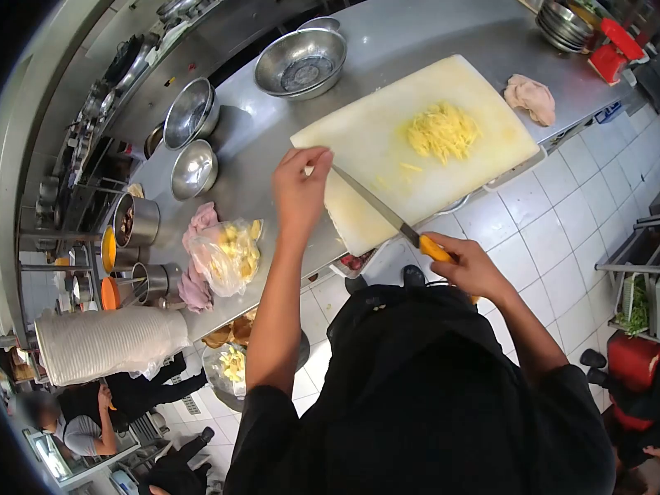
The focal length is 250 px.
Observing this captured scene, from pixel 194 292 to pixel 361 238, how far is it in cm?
45.8

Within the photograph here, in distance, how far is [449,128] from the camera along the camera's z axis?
40.2 centimetres

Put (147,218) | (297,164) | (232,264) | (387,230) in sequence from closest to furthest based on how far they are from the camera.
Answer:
1. (297,164)
2. (387,230)
3. (232,264)
4. (147,218)

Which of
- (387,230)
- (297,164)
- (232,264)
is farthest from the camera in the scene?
(232,264)

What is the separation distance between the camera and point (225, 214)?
0.631 meters

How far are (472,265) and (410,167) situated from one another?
22.9cm

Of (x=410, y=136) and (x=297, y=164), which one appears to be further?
(x=410, y=136)

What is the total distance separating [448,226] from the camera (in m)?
1.237

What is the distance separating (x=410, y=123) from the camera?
1.489 ft

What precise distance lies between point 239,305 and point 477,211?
3.942 ft

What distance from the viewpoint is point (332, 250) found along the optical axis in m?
0.527

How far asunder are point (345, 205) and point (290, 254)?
0.659 ft

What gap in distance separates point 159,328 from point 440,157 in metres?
0.771

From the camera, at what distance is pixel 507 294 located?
0.951ft

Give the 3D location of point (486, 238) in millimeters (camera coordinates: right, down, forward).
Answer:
(836, -51, 1172)

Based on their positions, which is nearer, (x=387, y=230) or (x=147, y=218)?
(x=387, y=230)

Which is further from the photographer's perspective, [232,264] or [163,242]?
[163,242]

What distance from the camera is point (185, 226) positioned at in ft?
2.253

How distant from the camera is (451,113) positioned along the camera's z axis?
0.404m

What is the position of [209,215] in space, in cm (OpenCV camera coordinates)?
(-31.1, -8.1, 59.5)

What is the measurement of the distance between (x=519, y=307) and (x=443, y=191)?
0.251 m

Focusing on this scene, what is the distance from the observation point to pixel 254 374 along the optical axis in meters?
0.313

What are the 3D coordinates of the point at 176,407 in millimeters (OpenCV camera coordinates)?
(-1551, 1528, 1763)
